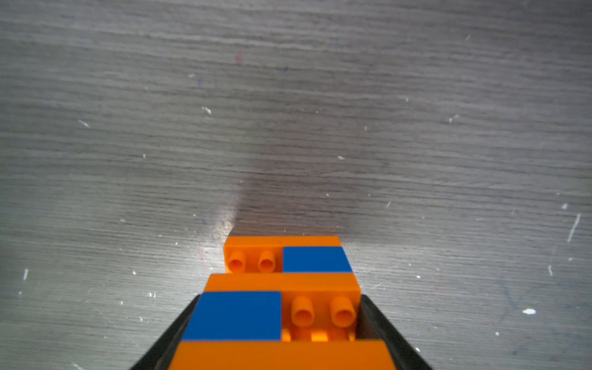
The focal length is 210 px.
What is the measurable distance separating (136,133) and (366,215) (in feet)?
0.407

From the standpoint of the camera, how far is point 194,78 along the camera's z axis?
3.71 inches

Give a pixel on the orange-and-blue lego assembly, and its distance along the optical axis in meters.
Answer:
(281, 284), 0.081 meters

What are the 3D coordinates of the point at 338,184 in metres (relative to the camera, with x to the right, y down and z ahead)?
(0.025, -0.001, 0.108)

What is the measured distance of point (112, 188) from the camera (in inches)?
4.38

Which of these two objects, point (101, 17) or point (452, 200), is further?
point (452, 200)

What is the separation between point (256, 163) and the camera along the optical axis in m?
0.105

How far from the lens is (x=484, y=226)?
0.369 ft

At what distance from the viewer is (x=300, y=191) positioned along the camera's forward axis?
10.9 cm

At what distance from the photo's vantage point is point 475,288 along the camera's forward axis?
0.125m

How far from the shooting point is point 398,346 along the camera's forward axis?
0.204 ft

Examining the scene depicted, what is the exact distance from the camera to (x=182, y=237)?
11.9cm

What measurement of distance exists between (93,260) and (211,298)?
10.4 cm

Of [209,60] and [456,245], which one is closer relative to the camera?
[209,60]

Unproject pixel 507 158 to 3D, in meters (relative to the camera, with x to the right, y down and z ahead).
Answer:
(0.107, -0.013, 0.101)

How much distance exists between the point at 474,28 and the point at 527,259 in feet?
0.396

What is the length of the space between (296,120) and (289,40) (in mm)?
31

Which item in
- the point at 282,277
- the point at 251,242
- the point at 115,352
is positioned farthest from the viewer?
the point at 115,352
